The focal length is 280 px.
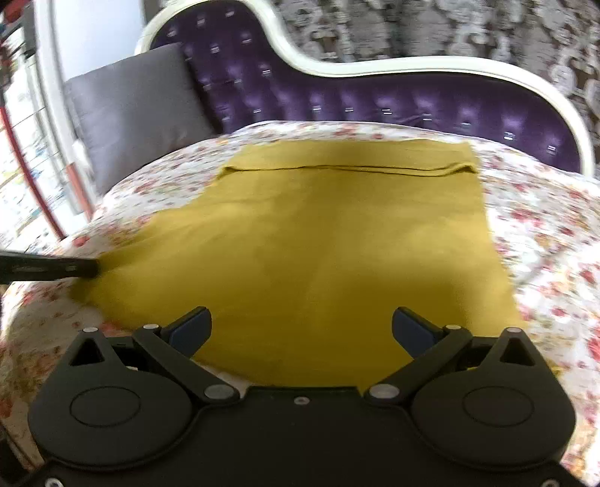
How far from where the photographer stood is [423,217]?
282 millimetres

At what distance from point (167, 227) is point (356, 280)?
0.711 ft

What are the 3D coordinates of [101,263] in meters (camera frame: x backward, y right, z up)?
(-0.238, -0.213, -0.019)

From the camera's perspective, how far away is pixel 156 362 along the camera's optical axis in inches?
2.54

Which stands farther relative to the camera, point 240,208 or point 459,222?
point 240,208

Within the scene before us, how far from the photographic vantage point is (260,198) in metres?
0.357

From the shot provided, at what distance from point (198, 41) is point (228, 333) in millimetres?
870

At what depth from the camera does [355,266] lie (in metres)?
0.237

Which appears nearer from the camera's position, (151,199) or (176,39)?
(151,199)

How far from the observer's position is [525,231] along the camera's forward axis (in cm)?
25.5

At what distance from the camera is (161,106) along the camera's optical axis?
1.956ft

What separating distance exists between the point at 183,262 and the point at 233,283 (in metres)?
0.061

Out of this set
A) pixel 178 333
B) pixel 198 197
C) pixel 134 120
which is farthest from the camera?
pixel 134 120

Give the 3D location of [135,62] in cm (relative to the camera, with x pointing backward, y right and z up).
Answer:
(-53.2, -45.6, 49.5)

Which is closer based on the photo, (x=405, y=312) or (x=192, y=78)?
(x=405, y=312)

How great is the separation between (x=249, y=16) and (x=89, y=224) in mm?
731

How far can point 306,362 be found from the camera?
0.167 meters

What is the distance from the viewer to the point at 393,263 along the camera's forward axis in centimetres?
23.4

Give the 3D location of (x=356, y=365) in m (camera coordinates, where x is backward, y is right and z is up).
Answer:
(-0.161, 0.033, -0.075)

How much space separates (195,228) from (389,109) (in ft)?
1.627

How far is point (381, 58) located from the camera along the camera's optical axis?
1.792ft

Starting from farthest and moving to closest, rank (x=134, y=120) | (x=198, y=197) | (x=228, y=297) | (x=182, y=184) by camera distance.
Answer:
1. (x=134, y=120)
2. (x=182, y=184)
3. (x=198, y=197)
4. (x=228, y=297)

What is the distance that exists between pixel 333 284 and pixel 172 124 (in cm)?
64.4
